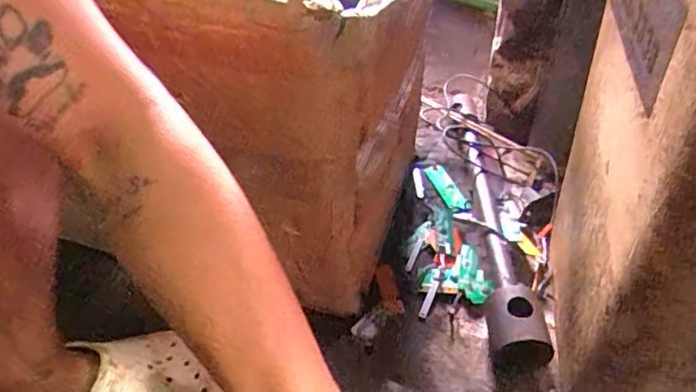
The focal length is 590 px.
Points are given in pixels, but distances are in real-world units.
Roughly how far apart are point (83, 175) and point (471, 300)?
1.489 ft

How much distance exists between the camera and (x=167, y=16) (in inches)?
16.08

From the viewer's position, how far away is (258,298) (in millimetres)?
336

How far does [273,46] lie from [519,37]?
17.73 inches

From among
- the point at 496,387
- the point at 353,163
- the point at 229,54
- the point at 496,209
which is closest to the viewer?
the point at 229,54

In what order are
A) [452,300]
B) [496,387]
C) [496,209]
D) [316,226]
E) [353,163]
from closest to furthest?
1. [353,163]
2. [316,226]
3. [496,387]
4. [452,300]
5. [496,209]

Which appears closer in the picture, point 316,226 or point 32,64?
point 32,64

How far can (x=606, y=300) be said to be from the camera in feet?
1.452

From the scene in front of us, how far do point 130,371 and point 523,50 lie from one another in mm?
599

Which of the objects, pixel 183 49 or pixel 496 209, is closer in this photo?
pixel 183 49

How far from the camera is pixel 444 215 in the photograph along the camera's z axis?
0.740m

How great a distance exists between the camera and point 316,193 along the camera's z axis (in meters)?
0.498

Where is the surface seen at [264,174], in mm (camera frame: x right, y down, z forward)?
(-69, -18, 489)

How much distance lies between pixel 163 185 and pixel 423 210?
485 mm

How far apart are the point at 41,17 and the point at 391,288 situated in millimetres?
493

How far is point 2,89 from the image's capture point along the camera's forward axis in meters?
0.266

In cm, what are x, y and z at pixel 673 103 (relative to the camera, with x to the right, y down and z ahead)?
(18.5, -5.2, 33.7)

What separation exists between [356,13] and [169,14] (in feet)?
0.422

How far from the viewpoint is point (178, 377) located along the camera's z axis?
21.66 inches

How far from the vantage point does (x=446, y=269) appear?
26.68 inches

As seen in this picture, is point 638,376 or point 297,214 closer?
point 638,376

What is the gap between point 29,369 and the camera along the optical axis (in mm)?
478

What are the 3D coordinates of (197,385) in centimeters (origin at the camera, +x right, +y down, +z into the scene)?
(-13.8, 17.4, 54.5)
